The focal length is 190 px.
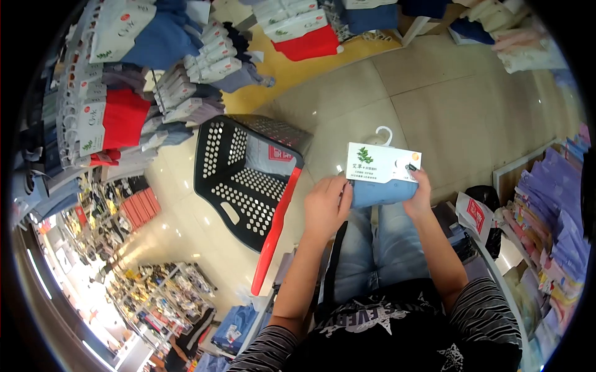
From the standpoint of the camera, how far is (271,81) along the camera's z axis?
33.85 inches

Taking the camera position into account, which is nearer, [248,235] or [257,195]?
[248,235]

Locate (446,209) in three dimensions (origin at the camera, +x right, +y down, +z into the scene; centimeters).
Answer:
(78.4, 7.9, 84.2)

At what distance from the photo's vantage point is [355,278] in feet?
1.467

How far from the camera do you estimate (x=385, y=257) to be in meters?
0.477

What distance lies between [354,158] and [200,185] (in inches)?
28.47

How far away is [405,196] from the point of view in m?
0.294

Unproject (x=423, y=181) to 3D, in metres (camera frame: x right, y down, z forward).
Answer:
(0.191, -0.022, 0.263)

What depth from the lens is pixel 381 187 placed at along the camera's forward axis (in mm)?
295

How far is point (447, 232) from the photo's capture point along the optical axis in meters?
0.662

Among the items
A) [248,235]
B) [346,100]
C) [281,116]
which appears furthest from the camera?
[281,116]

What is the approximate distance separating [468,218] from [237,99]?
4.510 feet

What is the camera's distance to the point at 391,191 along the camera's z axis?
11.56 inches

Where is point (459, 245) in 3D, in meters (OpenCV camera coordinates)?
(0.676, 0.220, 0.607)

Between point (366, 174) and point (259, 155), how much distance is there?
908mm

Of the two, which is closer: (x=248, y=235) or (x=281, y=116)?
(x=248, y=235)

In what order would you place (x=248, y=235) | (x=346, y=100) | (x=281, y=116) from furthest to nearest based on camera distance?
(x=281, y=116)
(x=346, y=100)
(x=248, y=235)

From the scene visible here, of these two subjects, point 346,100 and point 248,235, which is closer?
point 248,235

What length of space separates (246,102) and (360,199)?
98.5 centimetres

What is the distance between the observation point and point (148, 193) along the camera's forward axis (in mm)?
1572

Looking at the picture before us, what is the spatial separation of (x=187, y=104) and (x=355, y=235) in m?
0.636

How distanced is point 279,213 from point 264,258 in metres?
0.093

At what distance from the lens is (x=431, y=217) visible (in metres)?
0.284
